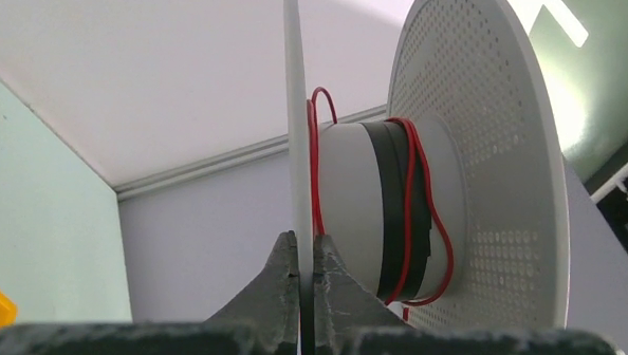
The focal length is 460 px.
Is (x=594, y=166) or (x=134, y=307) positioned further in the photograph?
(x=594, y=166)

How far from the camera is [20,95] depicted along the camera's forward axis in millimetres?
698

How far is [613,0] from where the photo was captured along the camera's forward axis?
4.093 feet

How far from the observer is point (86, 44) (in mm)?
662

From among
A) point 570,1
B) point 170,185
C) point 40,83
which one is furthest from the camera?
point 570,1

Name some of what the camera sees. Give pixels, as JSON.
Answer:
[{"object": "very thin red wire", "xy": [409, 213]}]

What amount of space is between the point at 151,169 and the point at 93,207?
0.594 ft

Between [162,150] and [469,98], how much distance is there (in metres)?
0.83

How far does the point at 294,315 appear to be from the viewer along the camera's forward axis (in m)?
0.09

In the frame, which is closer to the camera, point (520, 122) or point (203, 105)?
point (520, 122)

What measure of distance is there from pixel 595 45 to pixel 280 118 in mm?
1084

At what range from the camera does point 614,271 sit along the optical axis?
0.85 meters

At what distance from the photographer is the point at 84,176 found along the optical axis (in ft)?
2.65

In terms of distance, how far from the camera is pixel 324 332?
0.07m

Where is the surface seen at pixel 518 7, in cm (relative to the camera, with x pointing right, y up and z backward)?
(40.2, 33.3, -89.7)

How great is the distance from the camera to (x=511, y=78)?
0.511ft

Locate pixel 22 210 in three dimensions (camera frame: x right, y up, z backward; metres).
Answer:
(-0.379, -0.043, -0.586)

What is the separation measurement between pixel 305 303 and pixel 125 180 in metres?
0.95
